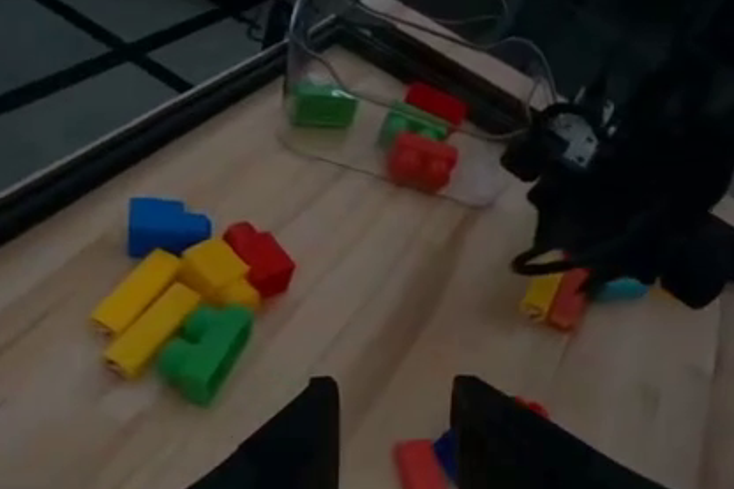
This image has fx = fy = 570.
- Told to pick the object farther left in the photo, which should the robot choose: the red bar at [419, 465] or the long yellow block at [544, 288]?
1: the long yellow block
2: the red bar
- 2
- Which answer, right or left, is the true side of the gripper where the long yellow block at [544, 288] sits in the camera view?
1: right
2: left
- 1
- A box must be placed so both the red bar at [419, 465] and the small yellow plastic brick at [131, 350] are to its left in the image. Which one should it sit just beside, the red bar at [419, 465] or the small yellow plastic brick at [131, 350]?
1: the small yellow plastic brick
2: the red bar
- 2
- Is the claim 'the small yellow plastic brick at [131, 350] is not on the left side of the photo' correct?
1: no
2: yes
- 1
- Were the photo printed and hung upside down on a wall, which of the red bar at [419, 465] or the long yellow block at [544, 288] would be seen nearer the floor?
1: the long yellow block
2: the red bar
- 1
